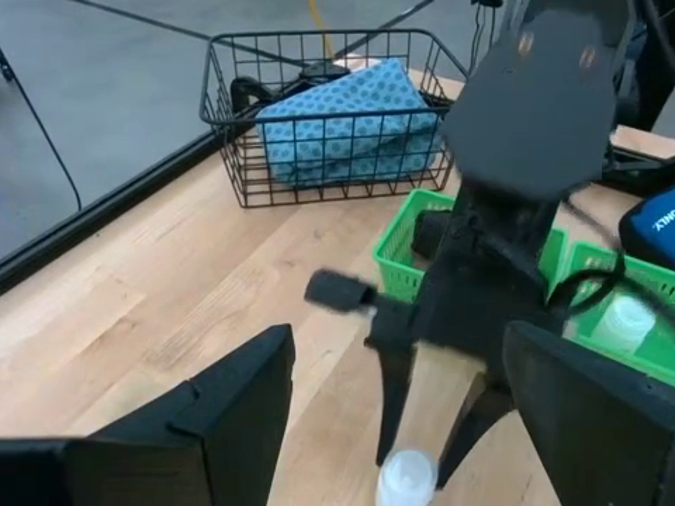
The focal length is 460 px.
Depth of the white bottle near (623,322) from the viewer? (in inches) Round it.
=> Approx. 13 inches
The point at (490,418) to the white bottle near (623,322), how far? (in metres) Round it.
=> Approx. 0.17 metres
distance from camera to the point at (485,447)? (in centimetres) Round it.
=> Approx. 33 centimetres
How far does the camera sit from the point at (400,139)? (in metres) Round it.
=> Approx. 0.53 metres
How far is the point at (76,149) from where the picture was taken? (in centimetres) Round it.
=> Approx. 227 centimetres
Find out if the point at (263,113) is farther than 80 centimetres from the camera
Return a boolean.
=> False
